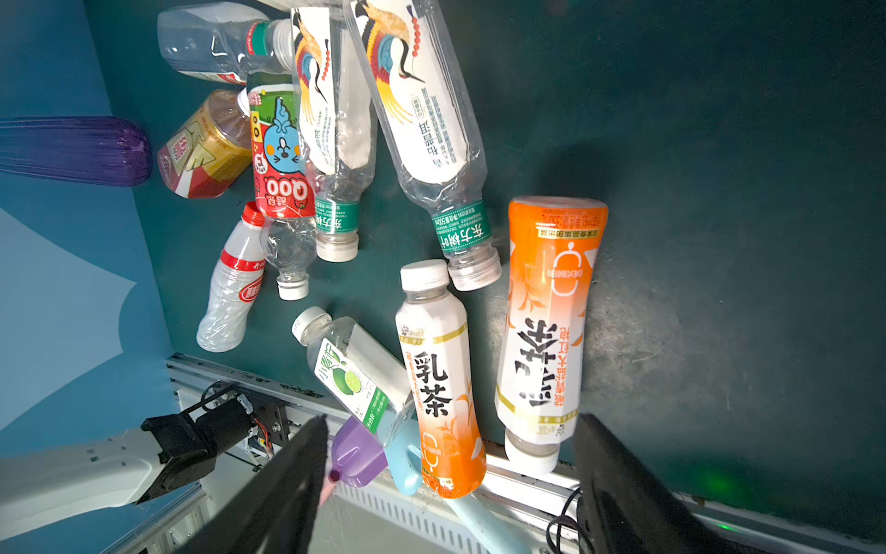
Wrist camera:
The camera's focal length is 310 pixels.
Input: State the position of the bottle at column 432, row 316 relative to the fingertips of the gripper as x, y, z values in cm, with the camera axes being x right, y down, z forward.
Output: -0.9, -0.7, 14.9
Input: camera frame (x right, y down, z forward): where is the green label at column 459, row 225 relative to the fingertip point, in cm?
Output: 1.2, -7.1, 12.8
